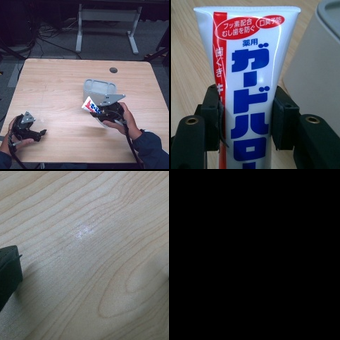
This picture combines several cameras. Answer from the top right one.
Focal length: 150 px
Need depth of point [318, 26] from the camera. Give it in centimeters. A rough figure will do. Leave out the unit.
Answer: 14
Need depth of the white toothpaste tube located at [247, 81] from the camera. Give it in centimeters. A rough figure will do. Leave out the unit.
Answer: 8
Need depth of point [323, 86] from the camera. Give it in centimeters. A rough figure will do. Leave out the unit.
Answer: 16
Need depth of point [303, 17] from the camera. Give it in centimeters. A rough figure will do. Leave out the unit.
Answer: 33
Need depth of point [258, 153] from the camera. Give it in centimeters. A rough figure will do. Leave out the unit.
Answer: 9
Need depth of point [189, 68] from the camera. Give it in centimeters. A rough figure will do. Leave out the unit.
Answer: 22
